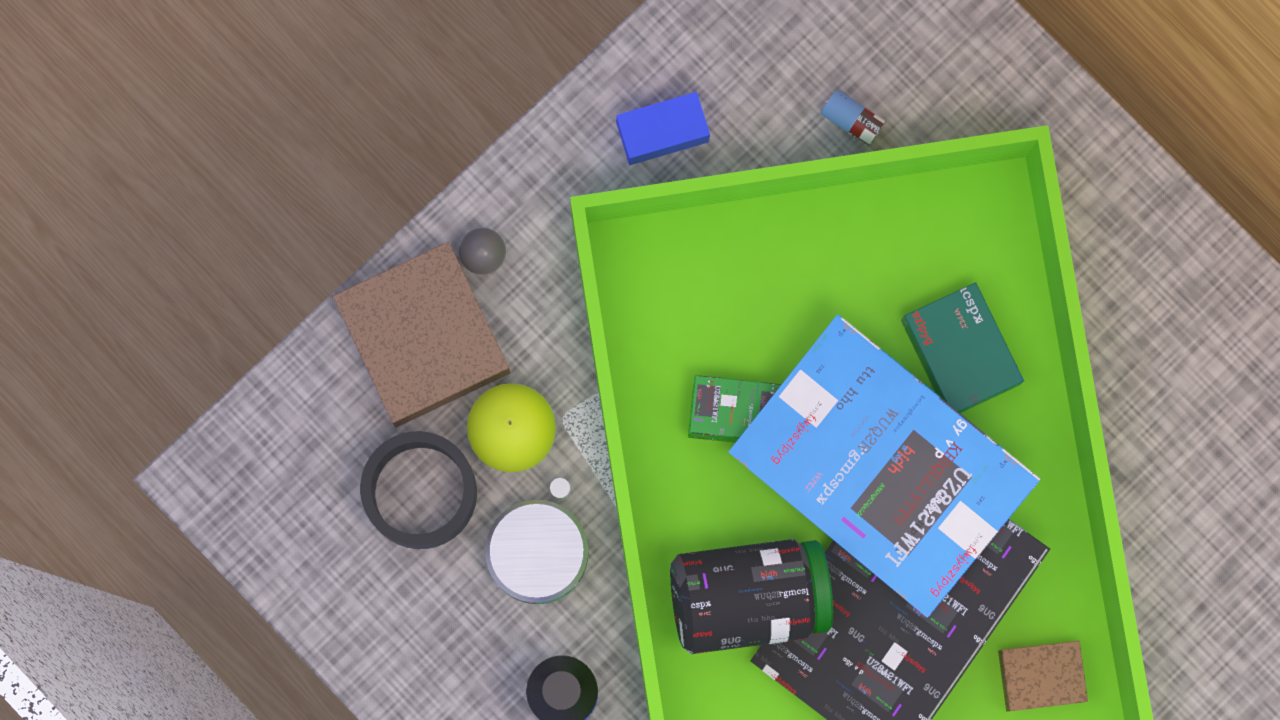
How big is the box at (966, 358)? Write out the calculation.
Actual size ≈ 9.2 cm
Edges: (938, 300), (986, 400)
Apparent size = √((986 − 938)² + (400 − 300)²) = 111 px
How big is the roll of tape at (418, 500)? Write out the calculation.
Actual size ≈ 9.6 cm
Edges: (418, 431), (418, 548)
Apparent size = 548 − 431 = 117 px
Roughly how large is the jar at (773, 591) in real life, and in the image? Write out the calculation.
Actual size ≈ 12.6 cm
Edges: (673, 605), (830, 584)
Apparent size = √((830 − 673)² + (605 − 584)²) = 158 px
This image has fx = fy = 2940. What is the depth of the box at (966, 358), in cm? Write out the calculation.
Distance = focal length × actual size ÷ apparent size = 2940 × 9.2 ÷ 111 = 243.7 cm
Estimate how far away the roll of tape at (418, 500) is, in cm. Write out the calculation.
Distance = focal length × actual size ÷ apparent size = 2940 × 9.6 ÷ 117 = 241.2 cm
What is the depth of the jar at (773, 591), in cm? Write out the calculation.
Distance = focal length × actual size ÷ apparent size = 2940 × 12.6 ÷ 158 = 234.5 cm
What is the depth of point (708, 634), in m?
2.337
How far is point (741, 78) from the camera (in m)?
2.511
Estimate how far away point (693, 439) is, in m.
2.466
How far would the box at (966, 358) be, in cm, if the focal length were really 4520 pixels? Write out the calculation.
Distance = focal length × actual size ÷ apparent size = 4520 × 9.2 ÷ 111 = 374.6 cm
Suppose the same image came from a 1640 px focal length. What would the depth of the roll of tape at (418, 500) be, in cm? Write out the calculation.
Distance = focal length × actual size ÷ apparent size = 1640 × 9.6 ÷ 117 = 134.6 cm
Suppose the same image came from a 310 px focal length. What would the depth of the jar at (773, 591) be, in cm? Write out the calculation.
Distance = focal length × actual size ÷ apparent size = 310 × 12.6 ÷ 158 = 24.7 cm
